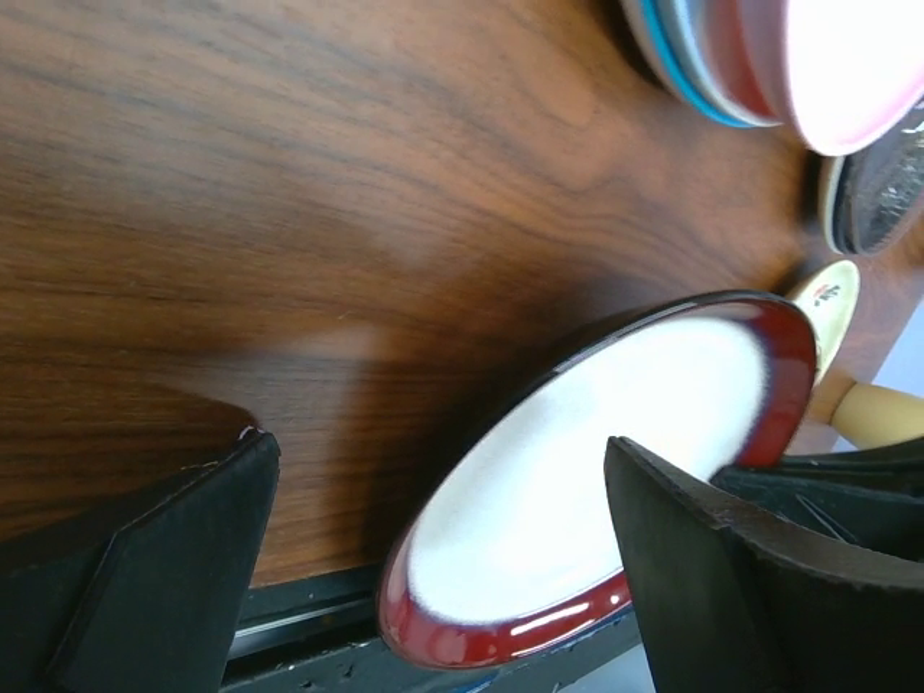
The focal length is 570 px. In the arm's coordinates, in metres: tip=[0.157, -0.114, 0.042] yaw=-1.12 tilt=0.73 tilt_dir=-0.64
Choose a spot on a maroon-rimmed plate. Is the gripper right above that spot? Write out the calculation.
Maroon-rimmed plate: pixel (506, 569)
Where the gripper would land: (376, 389)
Error right in the picture ≈ 0.049 m
Error up in the picture ≈ -0.112 m
Picture right, in the arm's axes = (cos(yaw), sin(yaw)) = (cos(-1.12), sin(-1.12)) = (0.436, -0.900)
Picture up, in the arm's axes = (-sin(yaw), cos(yaw)) = (0.900, 0.436)
Move = error right * picture right + error up * picture up = 0.049 * (0.436, -0.900) + (-0.112) * (0.900, 0.436) = (-0.079, -0.093) m
Target = tip + move = (0.157, -0.114) + (-0.079, -0.093) = (0.078, -0.207) m
Distance to move = sqrt((-0.079)^2 + (-0.093)^2) = 0.122 m
Lined up (within 0.02 m)? 0.122 >= 0.02, so no
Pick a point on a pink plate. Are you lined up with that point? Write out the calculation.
Pink plate: pixel (835, 39)
Where the gripper would land: (376, 389)
Error right in the picture ≈ 0.117 m
Error up in the picture ≈ 0.093 m
Picture right, in the arm's axes = (cos(yaw), sin(yaw)) = (cos(-1.12), sin(-1.12)) = (0.436, -0.900)
Picture up, in the arm's axes = (-sin(yaw), cos(yaw)) = (0.900, 0.436)
Move = error right * picture right + error up * picture up = 0.117 * (0.436, -0.900) + 0.093 * (0.900, 0.436) = (0.135, -0.065) m
Target = tip + move = (0.157, -0.114) + (0.135, -0.065) = (0.292, -0.179) m
Distance to move = sqrt(0.135^2 + (-0.065)^2) = 0.150 m
Lined up (within 0.02 m)? 0.150 >= 0.02, so no
